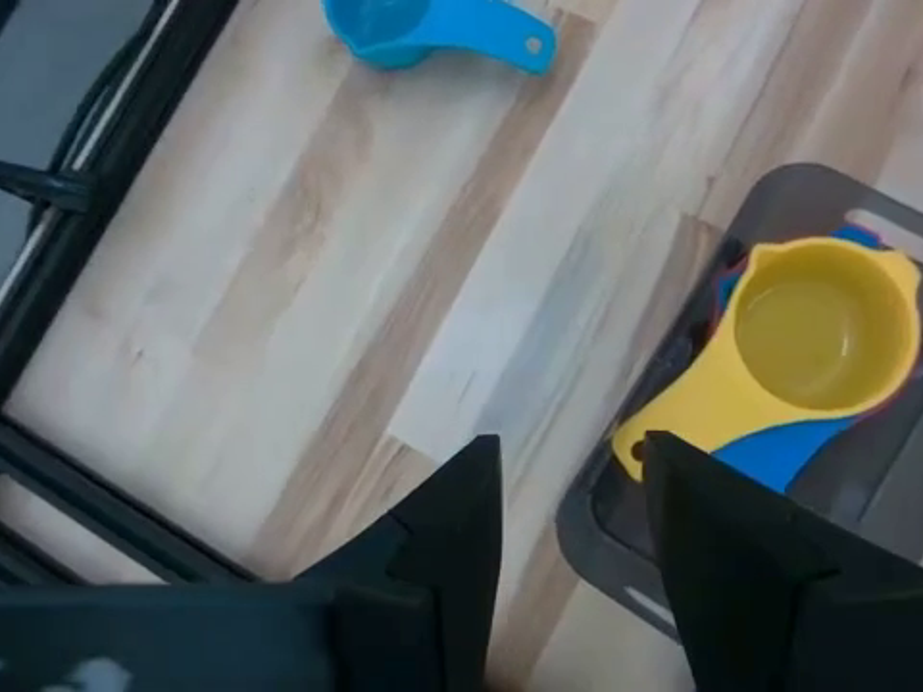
(1) Where is the yellow measuring cup at (808, 356) left-right relative to the gripper fingers, and how far? I need it in centimeters. Count right as positive.
Solution: 13.6
(2) Is the blue cup at (385, 39) at a distance of less than 18 centimeters from the tips of the gripper fingers?
Solution: nope
(3) how far forward along the gripper's axis is the yellow measuring cup at (808, 356) relative to the finger tips
I need it in centimeters.
Solution: 19.4
